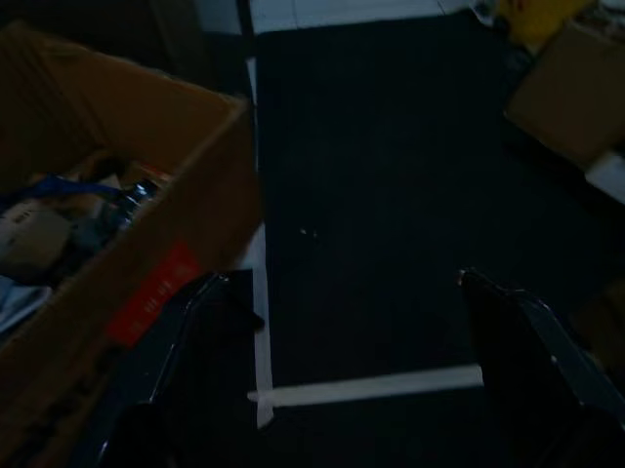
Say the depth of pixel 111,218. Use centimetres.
44.9 centimetres
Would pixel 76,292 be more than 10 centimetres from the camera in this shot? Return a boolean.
true
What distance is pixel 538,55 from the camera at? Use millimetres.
942 millimetres
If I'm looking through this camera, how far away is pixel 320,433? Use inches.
27.5 inches
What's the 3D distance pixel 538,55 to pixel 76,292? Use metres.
1.074 metres
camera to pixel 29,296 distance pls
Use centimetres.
35.2 centimetres
